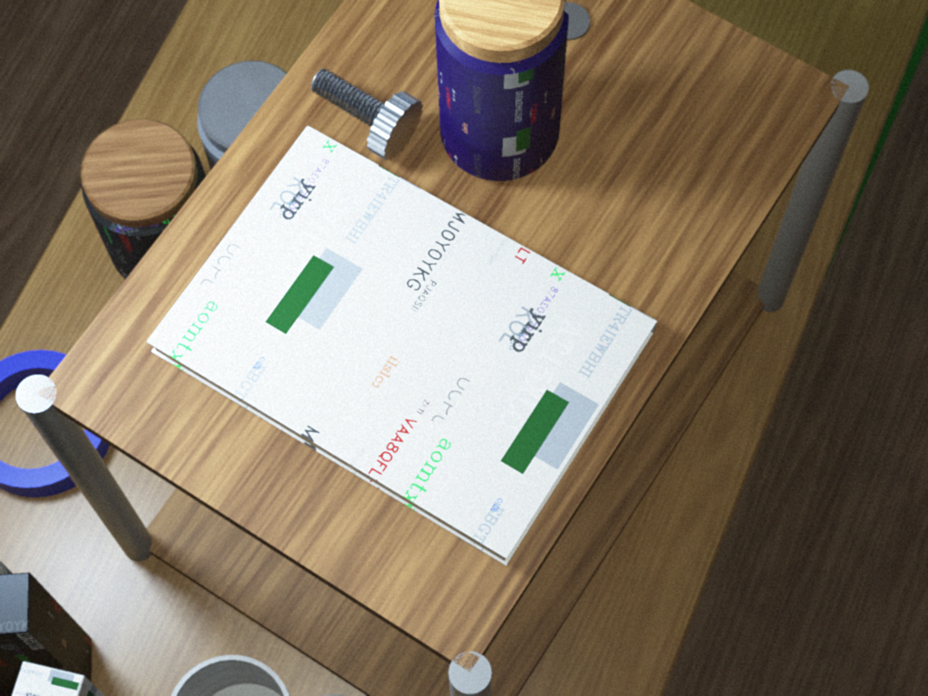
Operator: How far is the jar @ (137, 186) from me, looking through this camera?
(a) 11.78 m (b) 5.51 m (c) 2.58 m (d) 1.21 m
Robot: (d) 1.21 m
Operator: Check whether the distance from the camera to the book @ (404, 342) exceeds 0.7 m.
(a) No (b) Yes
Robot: (b) Yes
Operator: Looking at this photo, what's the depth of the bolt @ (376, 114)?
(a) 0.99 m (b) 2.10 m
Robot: (a) 0.99 m
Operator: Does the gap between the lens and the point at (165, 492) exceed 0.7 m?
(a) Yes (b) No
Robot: (a) Yes
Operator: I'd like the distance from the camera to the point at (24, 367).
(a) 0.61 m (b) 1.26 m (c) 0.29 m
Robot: (b) 1.26 m
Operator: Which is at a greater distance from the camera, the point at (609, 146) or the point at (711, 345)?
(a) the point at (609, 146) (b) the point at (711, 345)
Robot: (b) the point at (711, 345)
